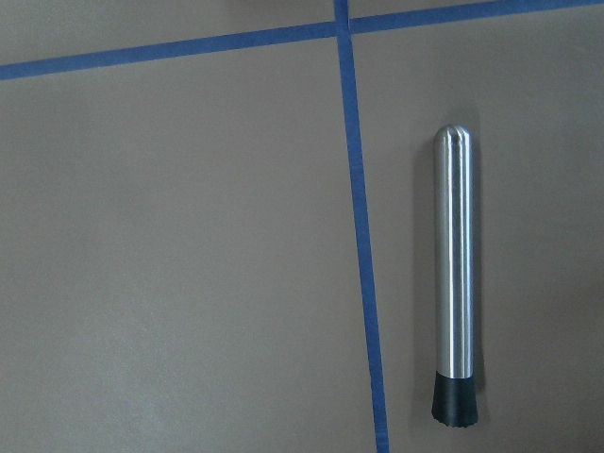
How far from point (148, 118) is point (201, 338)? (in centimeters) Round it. roughly 16 centimeters
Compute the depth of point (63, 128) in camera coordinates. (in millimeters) roughly 309 millimeters
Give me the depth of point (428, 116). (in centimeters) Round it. roughly 30 centimeters
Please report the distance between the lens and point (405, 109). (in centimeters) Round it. roughly 30 centimeters
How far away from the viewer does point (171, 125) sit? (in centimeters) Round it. roughly 31 centimeters
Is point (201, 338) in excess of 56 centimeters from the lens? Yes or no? no
